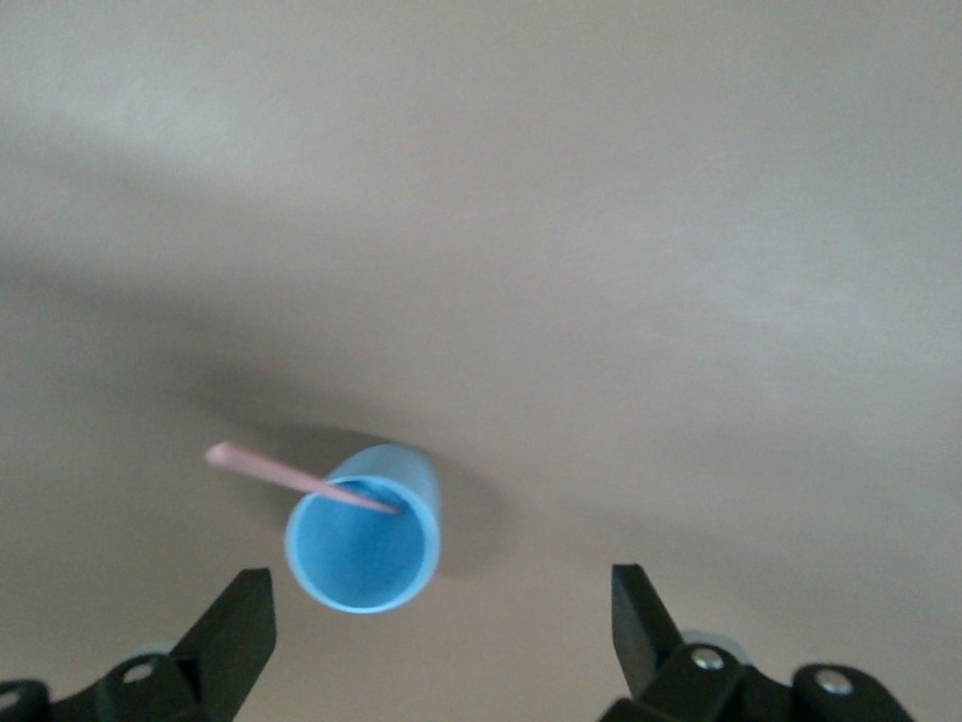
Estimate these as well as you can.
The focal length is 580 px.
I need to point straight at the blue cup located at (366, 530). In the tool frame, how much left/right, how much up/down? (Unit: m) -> 0.063 m left / 0.070 m down.
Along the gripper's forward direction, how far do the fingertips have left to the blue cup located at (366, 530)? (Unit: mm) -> Approx. 200 mm.
